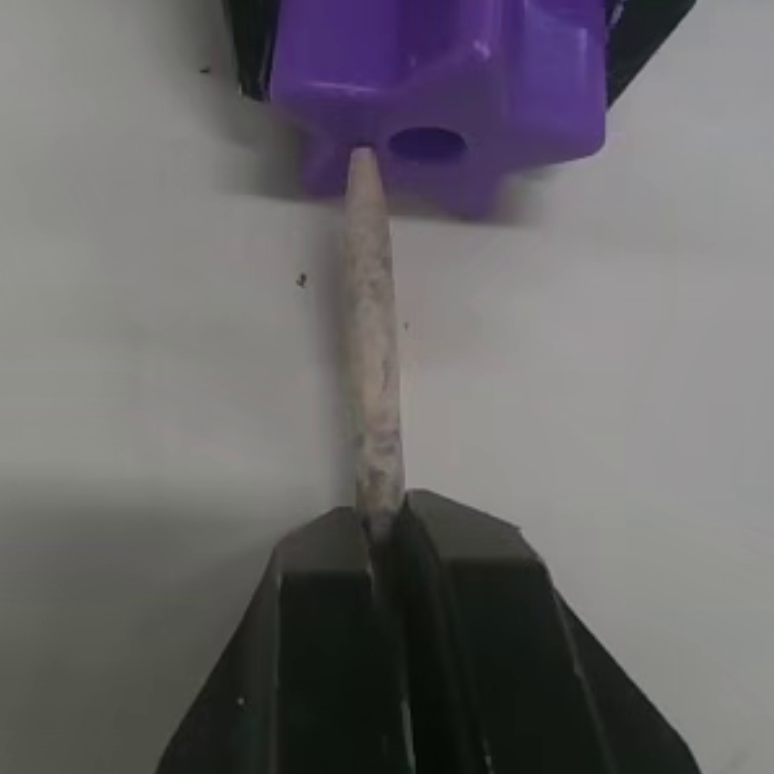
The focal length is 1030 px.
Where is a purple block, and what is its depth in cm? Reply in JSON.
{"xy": [440, 29], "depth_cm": 9.4}
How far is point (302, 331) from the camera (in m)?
0.110
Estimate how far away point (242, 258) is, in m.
0.112
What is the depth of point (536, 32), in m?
0.098
